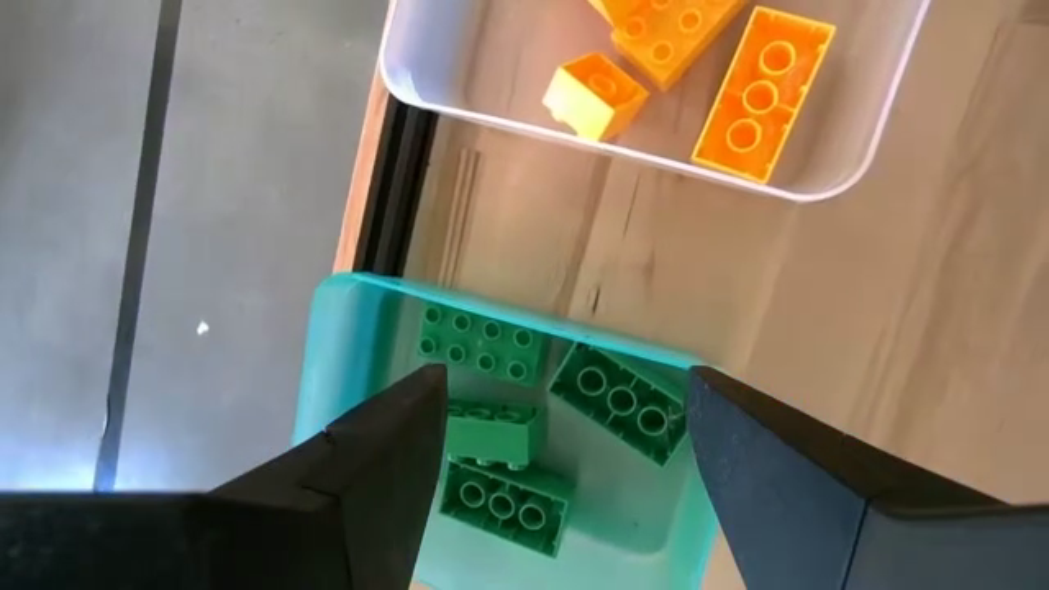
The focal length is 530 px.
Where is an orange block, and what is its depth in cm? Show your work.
Location: (784, 43)
Edges: (726, 78), (800, 109)
Size in the image = sqrt((800 - 726)**2 + (109 - 78)**2) = 80 px
True size ~ 3.1 cm
Depth = focal length * true size / size in the image = 530 * 3.1 / 80 = 20.5 cm
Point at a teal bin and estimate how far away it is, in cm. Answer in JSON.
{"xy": [635, 540], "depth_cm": 26.8}
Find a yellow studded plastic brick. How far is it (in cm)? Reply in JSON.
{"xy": [595, 99], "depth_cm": 22.0}
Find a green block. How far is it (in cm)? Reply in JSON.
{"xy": [512, 502], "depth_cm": 26.1}
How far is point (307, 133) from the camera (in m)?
1.32
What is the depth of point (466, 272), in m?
0.28
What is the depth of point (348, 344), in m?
0.27
